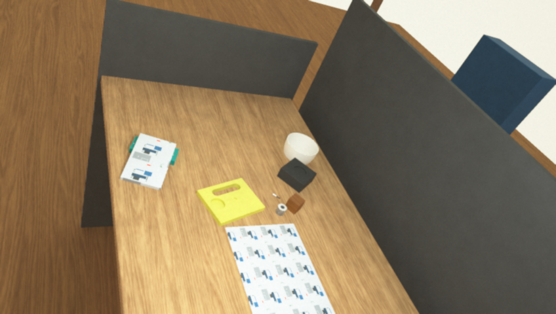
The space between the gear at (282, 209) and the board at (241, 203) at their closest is 1.4 in.
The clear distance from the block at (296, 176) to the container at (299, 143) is 0.6 in.
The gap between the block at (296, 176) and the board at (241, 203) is 5.3 in.
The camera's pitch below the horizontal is 36 degrees.
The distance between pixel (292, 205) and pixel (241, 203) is 6.1 in.
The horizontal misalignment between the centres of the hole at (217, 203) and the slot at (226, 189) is 2.6 in.
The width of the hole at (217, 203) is 1.6 in.
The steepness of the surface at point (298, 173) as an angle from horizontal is 6 degrees.
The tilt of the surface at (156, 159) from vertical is 81 degrees.
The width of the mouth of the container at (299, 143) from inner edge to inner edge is 4.4 in.
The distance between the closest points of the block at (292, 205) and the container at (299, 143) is 7.3 in.
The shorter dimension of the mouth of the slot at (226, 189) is 1.0 in.
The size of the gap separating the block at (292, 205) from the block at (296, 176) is 2.1 in.
